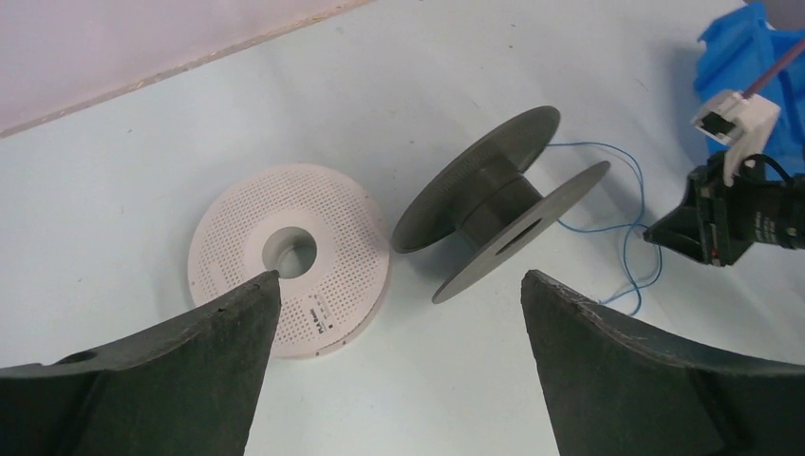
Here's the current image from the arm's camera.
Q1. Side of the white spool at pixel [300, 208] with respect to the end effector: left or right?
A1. Left.

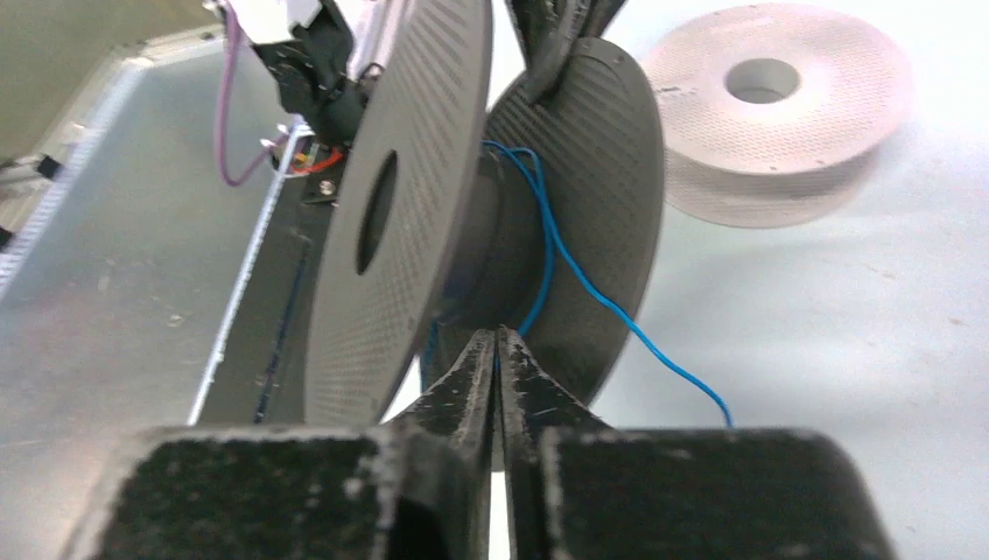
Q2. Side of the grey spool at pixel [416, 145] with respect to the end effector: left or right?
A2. Left.

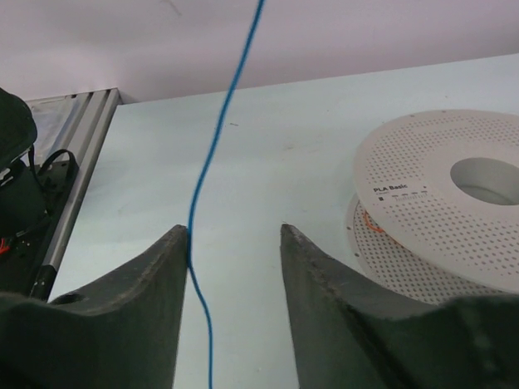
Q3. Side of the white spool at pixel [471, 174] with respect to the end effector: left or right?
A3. Right.

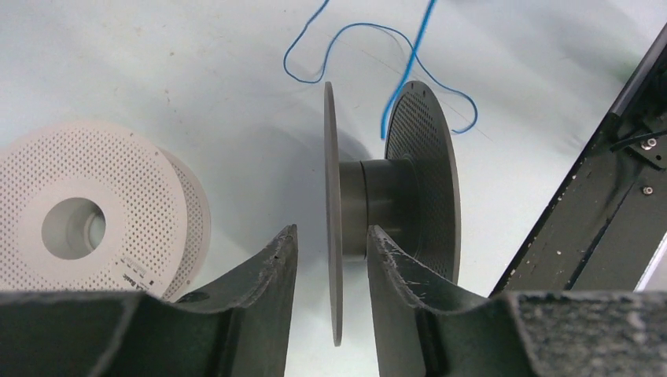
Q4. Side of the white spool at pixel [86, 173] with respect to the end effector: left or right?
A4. Left.

